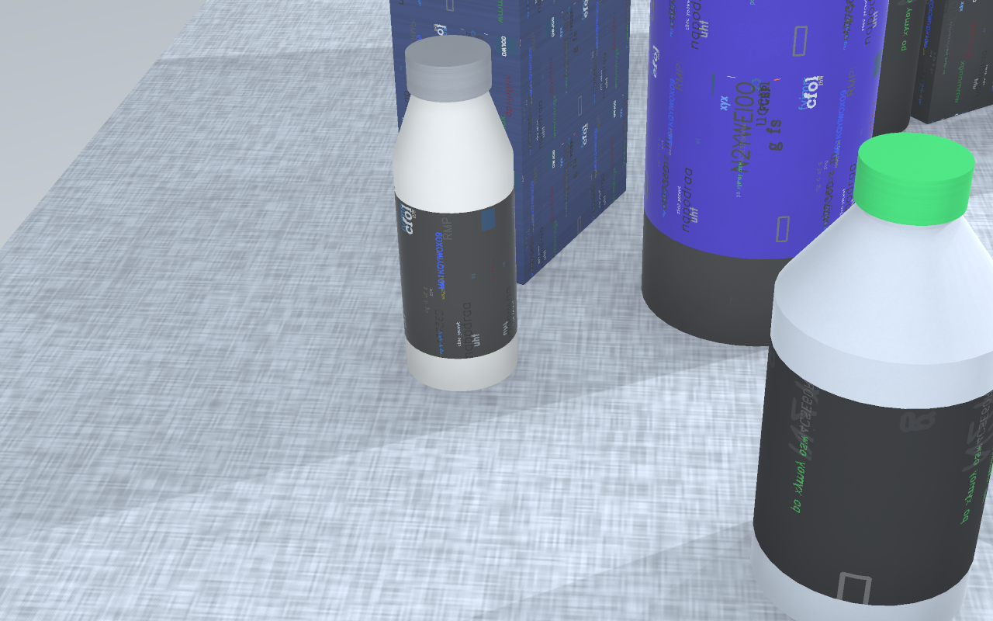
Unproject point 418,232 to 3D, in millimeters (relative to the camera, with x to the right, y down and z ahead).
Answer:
(-28, -28, 506)

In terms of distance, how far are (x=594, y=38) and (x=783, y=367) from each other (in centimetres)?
24.9

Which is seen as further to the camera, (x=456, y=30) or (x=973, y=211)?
(x=973, y=211)

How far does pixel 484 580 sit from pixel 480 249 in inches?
4.86

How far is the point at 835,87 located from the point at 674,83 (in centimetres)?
5.8

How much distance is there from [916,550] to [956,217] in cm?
9.9

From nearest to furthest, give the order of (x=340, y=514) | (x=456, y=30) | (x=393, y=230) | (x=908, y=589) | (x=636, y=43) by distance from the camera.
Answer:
(x=908, y=589) → (x=340, y=514) → (x=456, y=30) → (x=393, y=230) → (x=636, y=43)

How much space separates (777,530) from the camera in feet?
1.384

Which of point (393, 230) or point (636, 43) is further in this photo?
point (636, 43)

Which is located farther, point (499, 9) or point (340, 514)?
point (499, 9)

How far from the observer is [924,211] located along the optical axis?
36.5 centimetres

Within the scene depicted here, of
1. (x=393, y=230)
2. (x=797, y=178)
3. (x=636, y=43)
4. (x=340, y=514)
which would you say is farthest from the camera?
(x=636, y=43)

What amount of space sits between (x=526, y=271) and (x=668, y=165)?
0.295ft

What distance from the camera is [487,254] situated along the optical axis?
51.0 cm

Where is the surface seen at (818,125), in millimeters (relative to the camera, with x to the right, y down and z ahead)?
(117, -67, 511)

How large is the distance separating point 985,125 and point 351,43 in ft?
1.217

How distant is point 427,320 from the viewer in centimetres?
52.5

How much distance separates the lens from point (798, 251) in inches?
21.16

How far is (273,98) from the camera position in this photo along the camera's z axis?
2.578 ft

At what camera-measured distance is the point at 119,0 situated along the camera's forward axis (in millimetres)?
3146

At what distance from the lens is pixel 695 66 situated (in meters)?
0.509

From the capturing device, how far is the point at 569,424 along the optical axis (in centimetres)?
51.8

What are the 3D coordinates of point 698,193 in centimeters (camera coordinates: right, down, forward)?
(7.7, -4.4, 53.4)
